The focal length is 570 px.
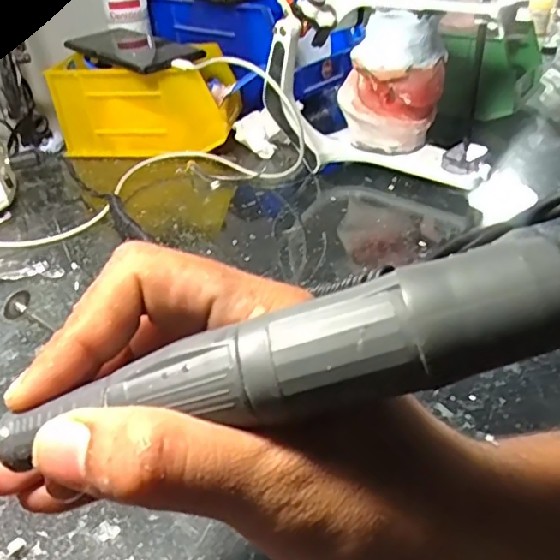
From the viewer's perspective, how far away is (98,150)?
57.8cm

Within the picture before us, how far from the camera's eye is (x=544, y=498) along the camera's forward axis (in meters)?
0.163

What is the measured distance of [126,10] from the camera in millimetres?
631

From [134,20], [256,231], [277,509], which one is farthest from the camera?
[134,20]

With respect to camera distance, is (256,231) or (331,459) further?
(256,231)

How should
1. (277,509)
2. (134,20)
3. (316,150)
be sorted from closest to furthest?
(277,509) → (316,150) → (134,20)

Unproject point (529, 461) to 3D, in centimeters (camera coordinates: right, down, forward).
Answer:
(7.5, 5.5, 17.0)

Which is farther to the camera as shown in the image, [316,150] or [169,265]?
[316,150]

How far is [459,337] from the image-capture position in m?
0.119

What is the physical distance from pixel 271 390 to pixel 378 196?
0.410 metres

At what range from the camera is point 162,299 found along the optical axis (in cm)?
14.9

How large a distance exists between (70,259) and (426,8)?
1.062 feet

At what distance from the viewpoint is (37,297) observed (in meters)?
0.387

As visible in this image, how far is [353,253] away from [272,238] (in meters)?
0.156

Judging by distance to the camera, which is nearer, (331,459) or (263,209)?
(331,459)

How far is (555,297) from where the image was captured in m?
0.115

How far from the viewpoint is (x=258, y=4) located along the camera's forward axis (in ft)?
1.886

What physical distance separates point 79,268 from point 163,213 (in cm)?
9.4

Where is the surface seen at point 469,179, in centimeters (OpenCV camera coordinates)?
(15.2, -8.1, 45.6)

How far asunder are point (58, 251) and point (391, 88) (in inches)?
11.64

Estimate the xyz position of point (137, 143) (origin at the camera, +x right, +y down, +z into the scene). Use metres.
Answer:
(-0.144, -0.138, 0.573)

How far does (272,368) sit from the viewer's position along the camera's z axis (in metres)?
0.127

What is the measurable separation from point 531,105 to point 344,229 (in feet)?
0.919
